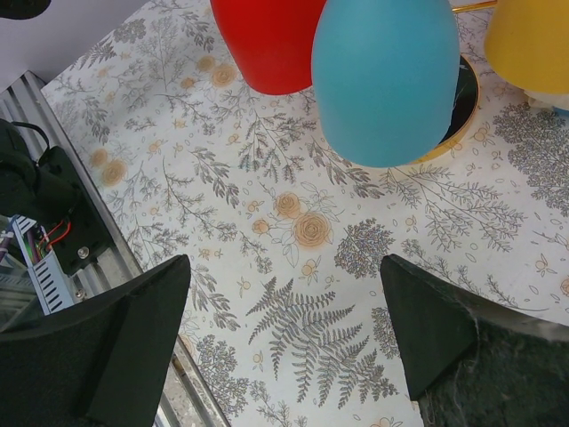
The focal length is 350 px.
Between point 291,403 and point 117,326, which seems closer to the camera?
point 117,326

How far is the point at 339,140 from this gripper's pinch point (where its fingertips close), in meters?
0.100

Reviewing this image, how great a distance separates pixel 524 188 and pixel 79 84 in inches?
24.80

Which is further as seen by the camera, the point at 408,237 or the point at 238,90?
the point at 238,90

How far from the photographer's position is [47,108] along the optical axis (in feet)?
1.806

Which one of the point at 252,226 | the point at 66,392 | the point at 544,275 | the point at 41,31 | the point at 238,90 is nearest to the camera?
the point at 66,392

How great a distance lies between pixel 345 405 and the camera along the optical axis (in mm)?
308

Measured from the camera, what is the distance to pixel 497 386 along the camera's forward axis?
0.223ft

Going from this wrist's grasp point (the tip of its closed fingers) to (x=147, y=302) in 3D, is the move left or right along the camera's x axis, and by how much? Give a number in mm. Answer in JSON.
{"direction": "left", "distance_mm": 42}

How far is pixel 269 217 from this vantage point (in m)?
0.388

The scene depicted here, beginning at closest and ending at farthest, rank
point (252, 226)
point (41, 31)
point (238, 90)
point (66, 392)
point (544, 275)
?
point (66, 392)
point (544, 275)
point (252, 226)
point (238, 90)
point (41, 31)

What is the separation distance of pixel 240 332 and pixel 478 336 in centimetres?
30.7

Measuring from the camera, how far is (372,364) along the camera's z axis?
31.3 centimetres

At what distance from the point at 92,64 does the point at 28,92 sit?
0.127 metres

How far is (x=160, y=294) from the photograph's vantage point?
0.377ft

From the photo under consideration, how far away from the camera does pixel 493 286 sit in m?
0.309

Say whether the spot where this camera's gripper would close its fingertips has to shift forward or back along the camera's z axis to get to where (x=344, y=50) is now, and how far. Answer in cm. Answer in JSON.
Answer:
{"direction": "forward", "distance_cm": 2.3}

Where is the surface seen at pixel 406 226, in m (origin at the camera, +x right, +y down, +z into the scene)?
(0.119, 0.009, 0.346)

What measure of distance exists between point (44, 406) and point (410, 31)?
0.186 m

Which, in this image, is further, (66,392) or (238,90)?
(238,90)

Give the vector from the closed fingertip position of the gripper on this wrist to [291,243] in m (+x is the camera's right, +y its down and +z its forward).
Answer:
(0.004, 0.009, 0.222)

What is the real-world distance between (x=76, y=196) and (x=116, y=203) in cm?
5.5

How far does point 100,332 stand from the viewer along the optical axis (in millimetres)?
79

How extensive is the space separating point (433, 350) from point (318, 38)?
0.523 feet

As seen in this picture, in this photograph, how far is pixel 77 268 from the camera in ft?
1.399

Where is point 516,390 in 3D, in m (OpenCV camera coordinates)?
(0.042, 0.032, 0.063)

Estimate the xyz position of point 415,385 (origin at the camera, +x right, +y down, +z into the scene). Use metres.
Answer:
(0.041, 0.054, 0.111)
